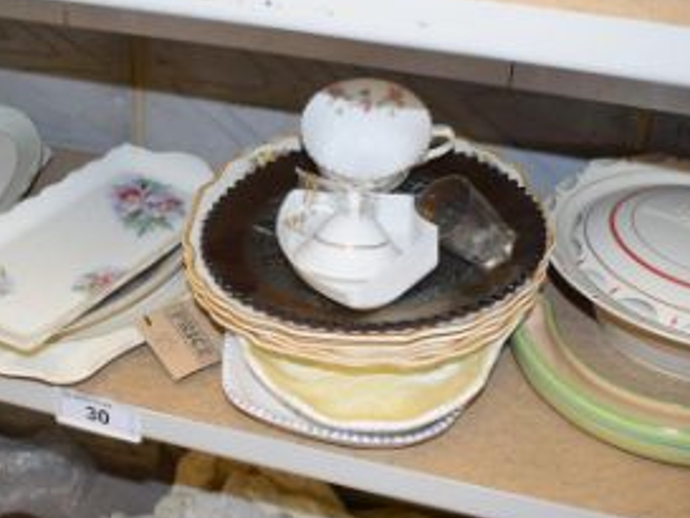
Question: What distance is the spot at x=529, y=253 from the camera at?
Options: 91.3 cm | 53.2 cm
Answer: 91.3 cm

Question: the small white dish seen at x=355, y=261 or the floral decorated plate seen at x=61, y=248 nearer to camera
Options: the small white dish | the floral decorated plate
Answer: the small white dish

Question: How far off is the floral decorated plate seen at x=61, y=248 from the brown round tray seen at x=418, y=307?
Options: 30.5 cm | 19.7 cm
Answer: 30.5 cm

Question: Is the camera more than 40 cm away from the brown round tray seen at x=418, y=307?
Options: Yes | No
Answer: Yes

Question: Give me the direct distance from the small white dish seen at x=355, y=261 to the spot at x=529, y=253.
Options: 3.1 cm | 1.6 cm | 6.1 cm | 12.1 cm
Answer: 12.1 cm

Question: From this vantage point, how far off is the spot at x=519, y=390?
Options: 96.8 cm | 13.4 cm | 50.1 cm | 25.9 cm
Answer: 96.8 cm

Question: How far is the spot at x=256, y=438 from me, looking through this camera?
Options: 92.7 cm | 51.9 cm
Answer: 92.7 cm

